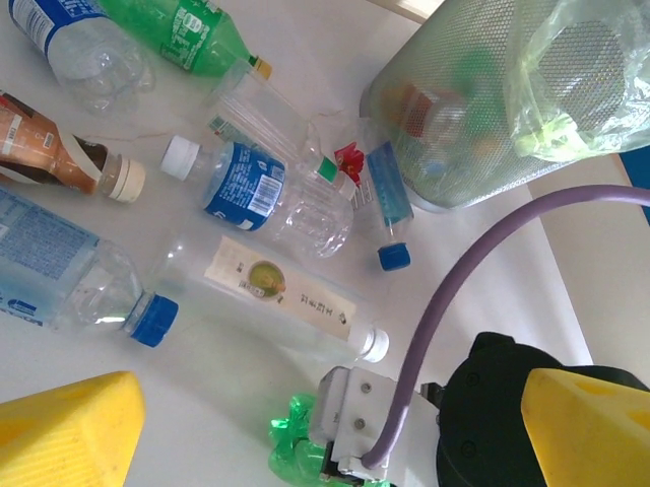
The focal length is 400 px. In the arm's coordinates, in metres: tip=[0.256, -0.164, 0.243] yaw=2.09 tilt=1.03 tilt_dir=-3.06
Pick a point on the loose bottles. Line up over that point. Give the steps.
Loose bottles: at (274, 193)
Where the gripper would land: (132, 416)
Error right in the picture: about 0.062 m
Error up in the picture: about 0.161 m
Picture right, in the arm's axes = (cos(yaw), sin(yaw)) = (cos(2.09), sin(2.09)) = (-0.496, 0.868)
Picture up, in the arm's axes = (-sin(yaw), cos(yaw)) = (-0.868, -0.496)
Move = error right * picture right + error up * picture up = 0.062 * (-0.496, 0.868) + 0.161 * (-0.868, -0.496) = (-0.171, -0.026) m
Goal = tip + move = (0.256, -0.164) + (-0.171, -0.026) = (0.085, -0.190) m
Length of the move = sqrt((-0.171)^2 + (-0.026)^2) = 0.173 m
Lined up to begin with (within 0.02 m)? 0.173 >= 0.02, so no
